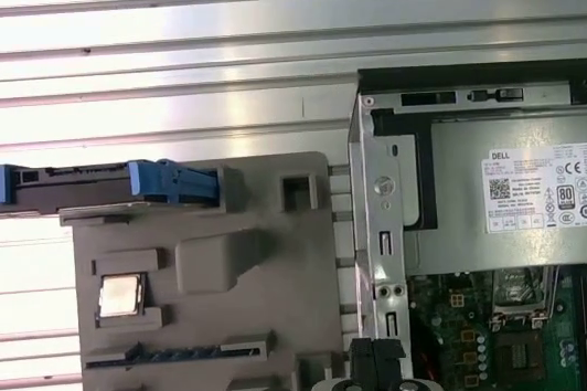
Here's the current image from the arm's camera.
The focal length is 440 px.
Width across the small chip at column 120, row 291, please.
roughly 0.034 m
